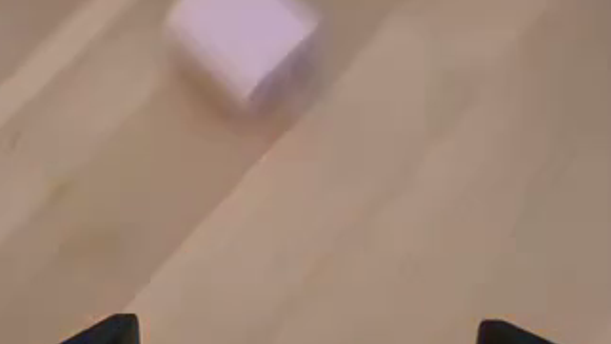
Input: Please tell me the depth of pixel (261, 192) as seen from the camera.
Output: 234 mm
Input: What's the z-distance of pixel (604, 343) from the camera?
Output: 238 mm
Input: How far does the camera sit from pixel (391, 143)?
Output: 249 mm
Input: Need depth of pixel (118, 185) from the camera.
Output: 226 mm
Input: Estimate the distance between the camera and pixel (288, 255).
Output: 228 mm
Input: Pixel (238, 84) is how far from the camera?
Output: 222 mm
Input: Please give distance of pixel (549, 152) from pixel (604, 343).
Output: 77 mm
Input: Is distance camera to pixel (549, 152) smaller than 500 mm? True or false?
Output: true
